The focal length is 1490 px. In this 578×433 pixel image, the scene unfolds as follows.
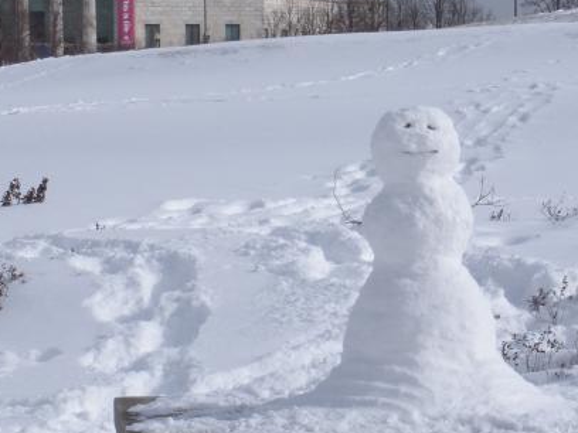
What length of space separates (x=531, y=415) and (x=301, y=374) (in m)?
4.61

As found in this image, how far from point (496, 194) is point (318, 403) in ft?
37.0

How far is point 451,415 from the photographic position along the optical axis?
3.32 metres

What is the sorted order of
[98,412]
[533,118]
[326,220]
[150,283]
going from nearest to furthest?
1. [98,412]
2. [150,283]
3. [326,220]
4. [533,118]

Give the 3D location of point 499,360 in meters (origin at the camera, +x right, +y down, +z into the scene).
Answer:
(0.50, 0.34, 3.56)

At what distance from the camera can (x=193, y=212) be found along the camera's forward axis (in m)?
13.6

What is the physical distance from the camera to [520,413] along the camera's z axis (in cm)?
336

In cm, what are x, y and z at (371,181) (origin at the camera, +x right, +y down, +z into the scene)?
(88, -37, 1583)

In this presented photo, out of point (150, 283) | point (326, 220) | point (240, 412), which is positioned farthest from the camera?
point (326, 220)

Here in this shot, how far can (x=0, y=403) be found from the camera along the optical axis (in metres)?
7.57

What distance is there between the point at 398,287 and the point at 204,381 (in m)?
4.34

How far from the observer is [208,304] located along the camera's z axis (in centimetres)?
930

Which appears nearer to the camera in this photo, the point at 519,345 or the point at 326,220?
the point at 519,345

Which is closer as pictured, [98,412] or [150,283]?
[98,412]

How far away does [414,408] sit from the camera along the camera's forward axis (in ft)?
11.0

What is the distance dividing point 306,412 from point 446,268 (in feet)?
1.61

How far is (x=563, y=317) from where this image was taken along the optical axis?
9298mm

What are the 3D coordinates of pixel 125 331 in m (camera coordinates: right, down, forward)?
(-0.96, 0.68, 8.76)

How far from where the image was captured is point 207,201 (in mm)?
14364

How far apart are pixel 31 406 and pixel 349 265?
3471 millimetres

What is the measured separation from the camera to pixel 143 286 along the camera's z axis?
9.83 m

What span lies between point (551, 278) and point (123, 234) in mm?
3521
